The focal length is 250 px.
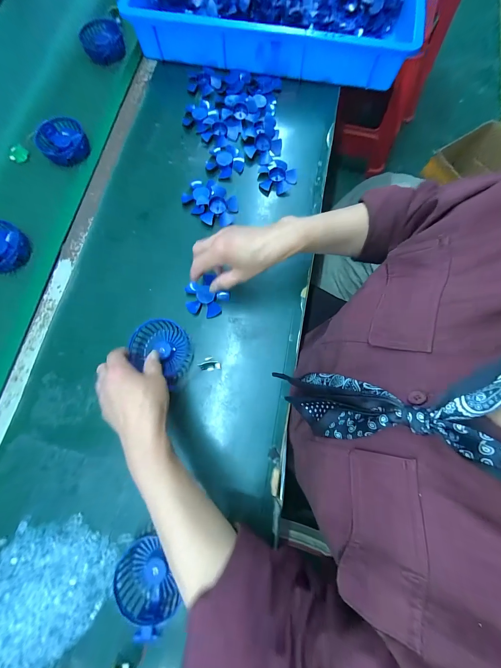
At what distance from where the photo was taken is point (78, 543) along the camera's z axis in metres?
0.328

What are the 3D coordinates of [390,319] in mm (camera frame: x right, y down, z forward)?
(131, -14, 237)

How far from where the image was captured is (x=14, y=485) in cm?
34.2

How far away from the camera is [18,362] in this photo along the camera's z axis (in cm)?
39.3

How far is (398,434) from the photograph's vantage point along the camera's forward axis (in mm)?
209

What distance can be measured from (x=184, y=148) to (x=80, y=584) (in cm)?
71.1

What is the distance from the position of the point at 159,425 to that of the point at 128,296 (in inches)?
9.78

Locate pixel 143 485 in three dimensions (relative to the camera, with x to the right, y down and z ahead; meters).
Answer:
(-0.107, 0.151, 0.250)

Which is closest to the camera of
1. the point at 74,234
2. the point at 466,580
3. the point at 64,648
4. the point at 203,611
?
the point at 466,580

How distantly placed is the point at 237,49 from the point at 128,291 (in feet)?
1.706

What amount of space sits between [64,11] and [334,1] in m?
0.724

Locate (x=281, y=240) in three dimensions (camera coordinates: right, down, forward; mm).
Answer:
(38, -118, 314)

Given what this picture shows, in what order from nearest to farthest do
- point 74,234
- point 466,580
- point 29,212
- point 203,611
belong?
point 466,580 → point 203,611 → point 74,234 → point 29,212

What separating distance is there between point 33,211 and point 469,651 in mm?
864

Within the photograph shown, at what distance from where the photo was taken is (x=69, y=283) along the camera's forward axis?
0.422 m

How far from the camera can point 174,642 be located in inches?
17.43

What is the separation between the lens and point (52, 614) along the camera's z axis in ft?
1.001

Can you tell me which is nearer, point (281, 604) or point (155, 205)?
point (281, 604)

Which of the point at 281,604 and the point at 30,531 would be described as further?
the point at 30,531

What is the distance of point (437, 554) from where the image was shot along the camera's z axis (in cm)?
16.1

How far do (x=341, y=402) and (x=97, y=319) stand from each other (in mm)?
394

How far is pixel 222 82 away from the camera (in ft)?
1.720

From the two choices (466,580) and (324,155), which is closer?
(466,580)
